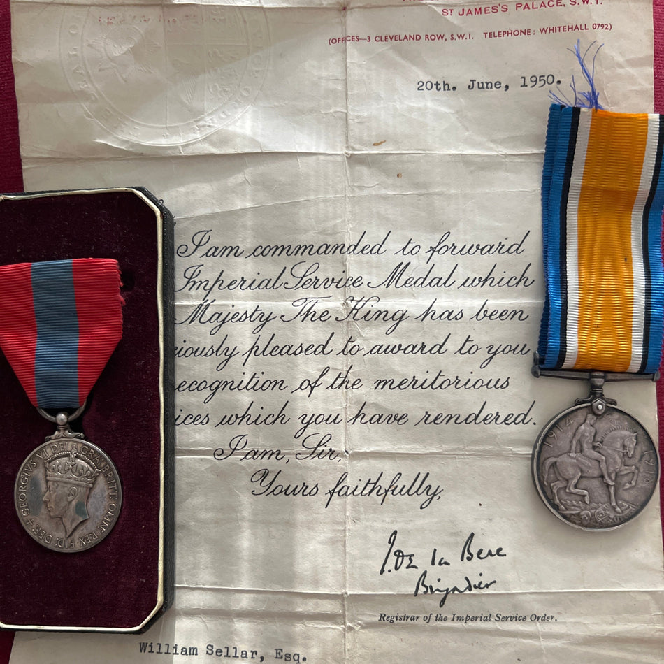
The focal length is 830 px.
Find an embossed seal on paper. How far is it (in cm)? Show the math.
Position in the image: (165, 67)
Opposite edges: (63, 66), (265, 67)
Size in the image = √((265 - 63)² + (67 - 66)²) = 202 px
True size ≈ 6.2 cm
Depth = focal length · true size / size in the image = 830 · 6.2 / 202 = 25.5 cm
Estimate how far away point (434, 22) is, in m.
0.25
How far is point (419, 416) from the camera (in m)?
0.25
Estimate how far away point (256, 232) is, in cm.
25.3
